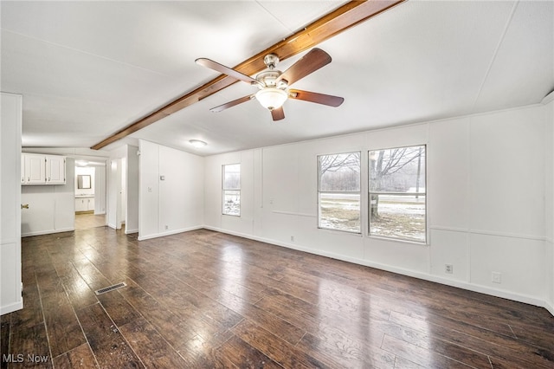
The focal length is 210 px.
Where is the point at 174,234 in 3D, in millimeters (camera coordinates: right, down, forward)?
(-2937, 1425, 5980)

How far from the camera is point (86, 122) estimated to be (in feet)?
12.4

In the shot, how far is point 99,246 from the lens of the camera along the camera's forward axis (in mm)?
4852

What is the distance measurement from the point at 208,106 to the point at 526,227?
14.8ft

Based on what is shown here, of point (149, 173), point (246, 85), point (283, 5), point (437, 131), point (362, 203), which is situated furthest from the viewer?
point (149, 173)

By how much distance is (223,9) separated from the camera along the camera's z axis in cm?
145

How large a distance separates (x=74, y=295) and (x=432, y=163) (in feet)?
17.3

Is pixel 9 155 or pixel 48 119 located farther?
pixel 48 119

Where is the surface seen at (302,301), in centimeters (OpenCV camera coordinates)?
(32, 145, 258)

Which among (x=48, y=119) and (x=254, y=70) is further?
(x=48, y=119)

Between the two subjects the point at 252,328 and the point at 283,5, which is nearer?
the point at 283,5

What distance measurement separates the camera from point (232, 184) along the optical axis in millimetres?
6105

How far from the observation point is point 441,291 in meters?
2.81

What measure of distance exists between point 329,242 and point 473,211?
7.34 ft

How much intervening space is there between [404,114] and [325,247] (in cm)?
272

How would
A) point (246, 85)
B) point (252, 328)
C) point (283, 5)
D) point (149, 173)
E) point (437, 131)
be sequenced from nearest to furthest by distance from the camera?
point (283, 5) → point (252, 328) → point (246, 85) → point (437, 131) → point (149, 173)

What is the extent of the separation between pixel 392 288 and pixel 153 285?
11.1 ft

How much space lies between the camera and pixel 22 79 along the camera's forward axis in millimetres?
2135

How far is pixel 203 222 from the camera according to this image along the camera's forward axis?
22.5 ft

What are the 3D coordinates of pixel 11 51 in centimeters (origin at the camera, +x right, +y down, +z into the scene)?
(-220, -110, 173)

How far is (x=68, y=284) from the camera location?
9.84ft

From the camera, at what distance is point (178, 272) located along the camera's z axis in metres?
3.43

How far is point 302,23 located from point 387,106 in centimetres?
175
